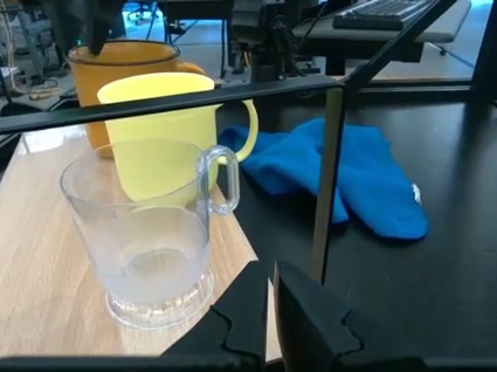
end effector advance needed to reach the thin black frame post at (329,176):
1.4 inches
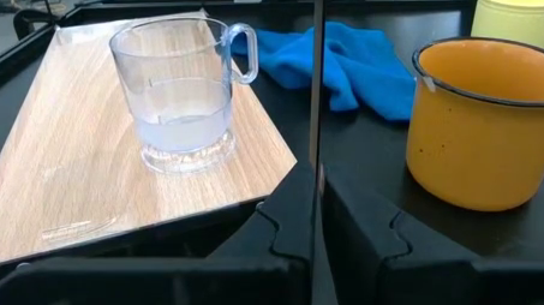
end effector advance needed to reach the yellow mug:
13.0 inches
